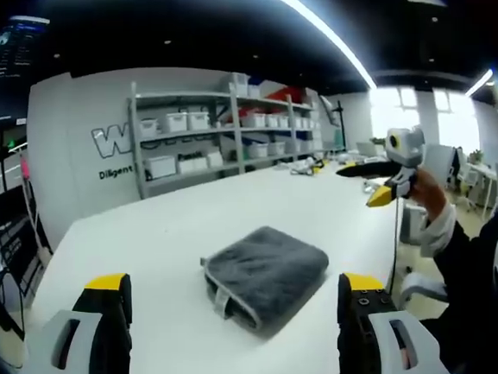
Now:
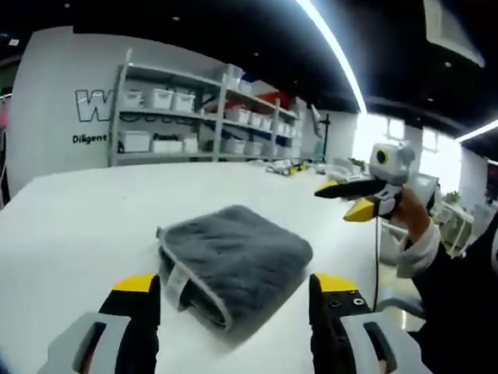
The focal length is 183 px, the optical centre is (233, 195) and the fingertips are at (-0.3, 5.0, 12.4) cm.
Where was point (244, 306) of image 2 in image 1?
[269, 312]
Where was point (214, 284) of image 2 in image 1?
[246, 298]
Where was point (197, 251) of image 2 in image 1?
[233, 275]
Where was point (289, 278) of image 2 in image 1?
[306, 286]
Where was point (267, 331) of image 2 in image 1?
[289, 328]
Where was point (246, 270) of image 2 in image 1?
[270, 285]
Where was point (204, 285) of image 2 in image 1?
[240, 300]
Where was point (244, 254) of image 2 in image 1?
[269, 272]
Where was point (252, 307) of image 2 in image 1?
[276, 312]
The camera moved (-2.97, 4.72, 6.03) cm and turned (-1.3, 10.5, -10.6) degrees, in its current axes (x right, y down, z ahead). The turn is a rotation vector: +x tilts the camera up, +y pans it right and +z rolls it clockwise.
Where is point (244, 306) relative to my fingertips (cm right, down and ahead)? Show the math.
Match in image 1: (269, 312)
Lens distortion: large, but it has little effect on this depth
Without the rotation = (269, 312) rotated by (1.3, -10.5, 10.6) degrees = (214, 307)
Disparity in x = 214 - 244 = -30 px
Pixels from centre = 214 - 233 = -19 px
Depth = (focal length * move right - pixels from centre * move ahead) / disparity = (183 * (-2.97) - (-19) * 6.03) / (-30) = (-543.51 - (-114.57)) / (-30) = -428.94 / (-30) = 14.3 cm
Right of the camera: about 1.0 cm
Down from the camera: about 9.9 cm
Offset = (right, down, depth) - fingertips = (1.0, 9.9, 14.3) - (-0.3, 5.0, 12.4) = (1.3, 4.9, 1.9) cm
If I closed now, would that point be between the fingertips? no
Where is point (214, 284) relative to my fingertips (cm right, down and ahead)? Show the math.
Match in image 1: (246, 298)
Lens distortion: large, but it has little effect on this depth
Without the rotation = (246, 298) rotated by (1.3, -10.5, 10.6) degrees = (194, 291)
Disparity in x = 194 - 214 = -20 px
Pixels from centre = 194 - 233 = -39 px
Depth = (focal length * move right - pixels from centre * move ahead) / disparity = (183 * (-2.97) - (-39) * 6.03) / (-20) = (-543.51 - (-235.17)) / (-20) = -308.34 / (-20) = 15.4 cm
Right of the camera: about -1.8 cm
Down from the camera: about 8.2 cm
Offset = (right, down, depth) - fingertips = (-1.8, 8.2, 15.4) - (-0.3, 5.0, 12.4) = (-1.5, 3.2, 3.0) cm
If I closed now, would that point be between the fingertips? no
